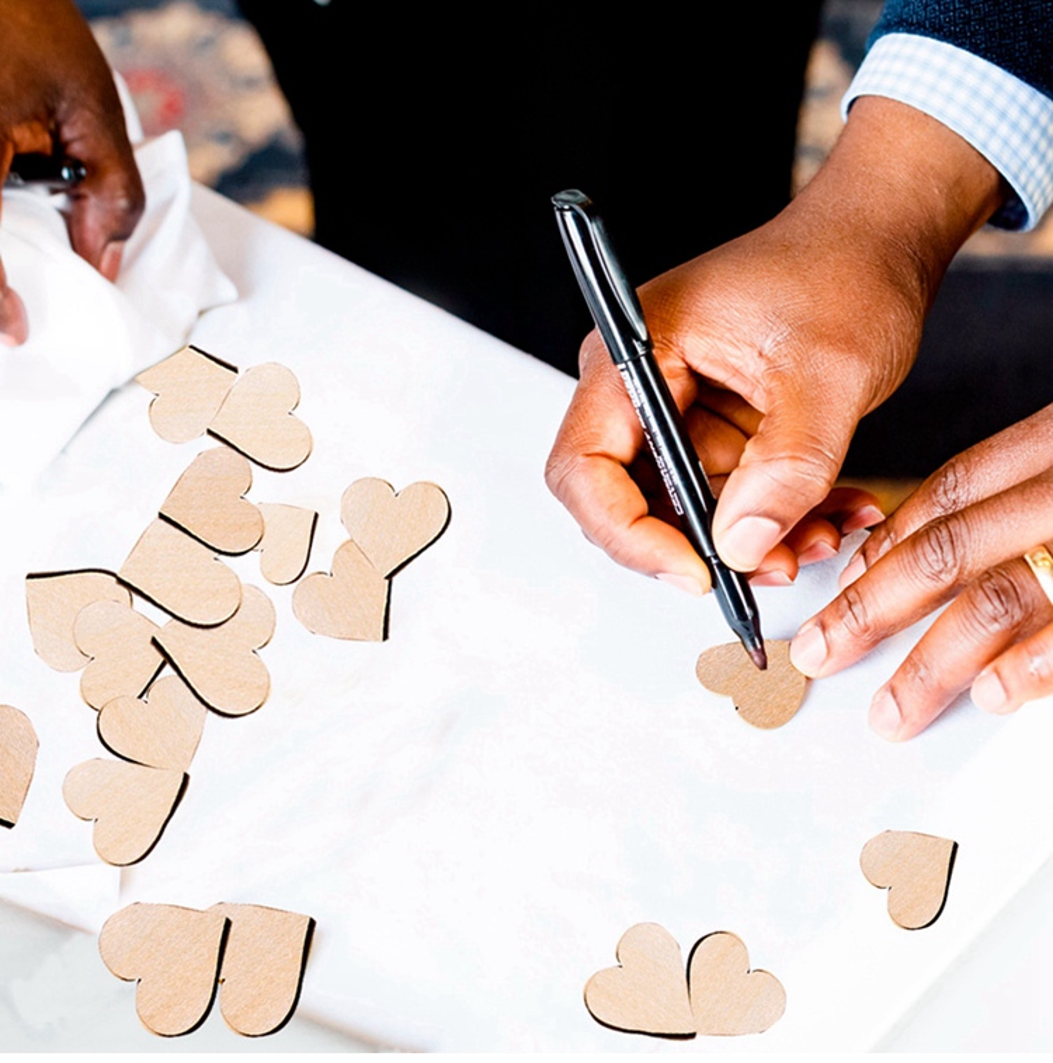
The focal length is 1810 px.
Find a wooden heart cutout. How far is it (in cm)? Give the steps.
Position in the image: (166, 962)
Endpoints: (139, 905), (195, 1028)
Apparent size = sqrt((195 - 139)**2 + (1028 - 905)**2) = 135 px
Physical size ~ 3.4 cm
Depth = focal length * physical size / apparent size = 1810 * 3.4 / 135 = 45.6 cm
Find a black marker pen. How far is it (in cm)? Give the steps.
Position in the image: (653, 405)
Endpoints: (565, 194), (763, 666)
Apparent size = sqrt((763 - 565)**2 + (666 - 194)**2) = 512 px
Physical size ~ 13.7 cm
Depth = focal length * physical size / apparent size = 1810 * 13.7 / 512 = 48.4 cm
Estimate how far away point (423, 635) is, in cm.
49.0
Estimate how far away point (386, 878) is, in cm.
45.8
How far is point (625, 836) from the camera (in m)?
0.46
